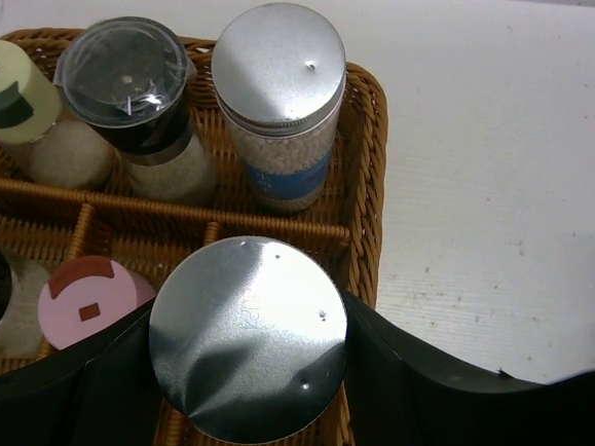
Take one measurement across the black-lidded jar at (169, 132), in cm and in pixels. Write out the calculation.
Physical span ≈ 12.9 cm
Opposite edges: (89, 29), (214, 190)
Span in the image = sqrt((214 - 89)^2 + (190 - 29)^2) = 204 px
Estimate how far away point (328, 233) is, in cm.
25.3
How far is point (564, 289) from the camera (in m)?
0.304
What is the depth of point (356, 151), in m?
0.289
